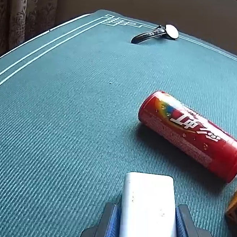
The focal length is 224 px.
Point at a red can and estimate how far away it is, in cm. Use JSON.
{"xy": [190, 132], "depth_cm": 16.1}
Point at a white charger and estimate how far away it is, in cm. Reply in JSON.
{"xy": [148, 214], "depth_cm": 11.0}
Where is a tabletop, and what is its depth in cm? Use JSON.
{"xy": [17, 141], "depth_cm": 14.5}
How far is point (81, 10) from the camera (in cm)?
58.0
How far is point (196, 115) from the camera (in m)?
0.168
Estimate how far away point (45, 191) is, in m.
0.127
